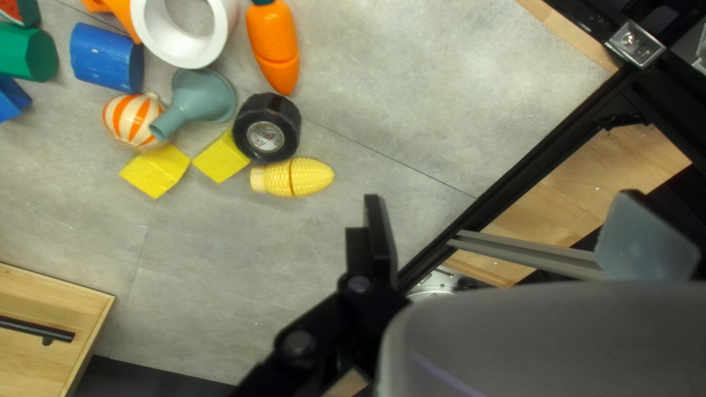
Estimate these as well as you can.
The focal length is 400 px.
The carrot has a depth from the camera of 28.0 centimeters.
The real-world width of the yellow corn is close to 3.6 centimeters.
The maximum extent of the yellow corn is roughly 7.9 centimeters.
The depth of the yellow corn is 36.2 centimeters.
